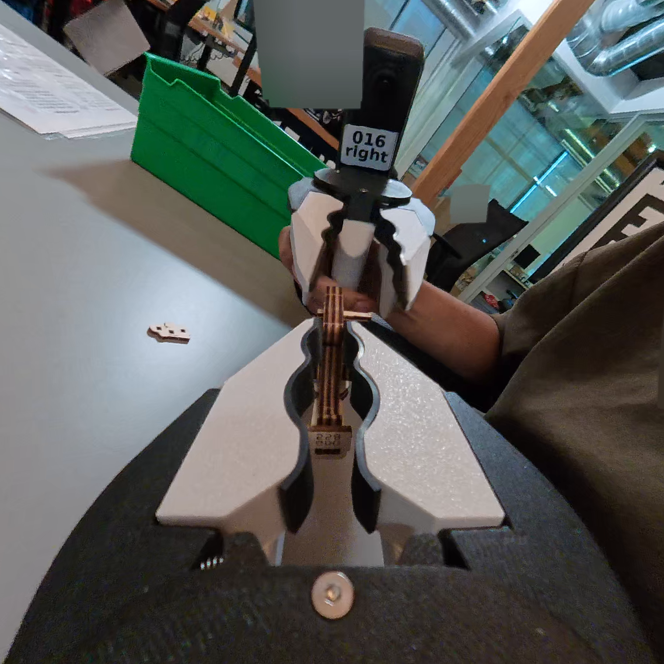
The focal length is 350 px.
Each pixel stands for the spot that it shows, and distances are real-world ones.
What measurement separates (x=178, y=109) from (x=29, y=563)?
403mm

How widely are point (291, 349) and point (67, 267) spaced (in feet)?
0.689

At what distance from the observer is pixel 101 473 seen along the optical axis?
6.18 inches

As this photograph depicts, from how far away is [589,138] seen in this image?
14.025 ft

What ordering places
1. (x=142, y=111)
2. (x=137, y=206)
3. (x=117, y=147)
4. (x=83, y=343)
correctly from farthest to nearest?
(x=117, y=147) → (x=142, y=111) → (x=137, y=206) → (x=83, y=343)

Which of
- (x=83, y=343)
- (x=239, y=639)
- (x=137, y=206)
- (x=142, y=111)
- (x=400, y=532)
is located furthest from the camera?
(x=142, y=111)

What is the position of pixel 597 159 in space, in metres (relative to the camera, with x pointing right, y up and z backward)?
(2.430, 1.552, -3.297)

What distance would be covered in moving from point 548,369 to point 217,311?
11.09 inches

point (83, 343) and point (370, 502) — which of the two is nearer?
point (370, 502)

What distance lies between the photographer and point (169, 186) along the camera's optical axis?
42.5 centimetres

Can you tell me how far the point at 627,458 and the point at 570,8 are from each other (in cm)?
305.3

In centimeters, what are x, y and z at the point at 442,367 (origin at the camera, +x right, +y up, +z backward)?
(13.2, -4.5, -41.8)

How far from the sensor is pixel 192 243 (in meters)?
0.359

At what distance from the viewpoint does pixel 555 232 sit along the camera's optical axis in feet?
13.763

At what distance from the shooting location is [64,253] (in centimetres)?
24.6

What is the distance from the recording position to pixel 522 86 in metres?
2.388

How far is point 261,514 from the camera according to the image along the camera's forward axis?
6.4cm

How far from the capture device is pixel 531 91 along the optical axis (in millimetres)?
4878

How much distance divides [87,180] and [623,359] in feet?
1.518

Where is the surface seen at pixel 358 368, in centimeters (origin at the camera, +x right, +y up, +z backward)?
(0.8, -1.2, -10.3)

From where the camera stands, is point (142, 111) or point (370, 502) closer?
point (370, 502)

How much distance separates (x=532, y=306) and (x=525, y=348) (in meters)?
0.046
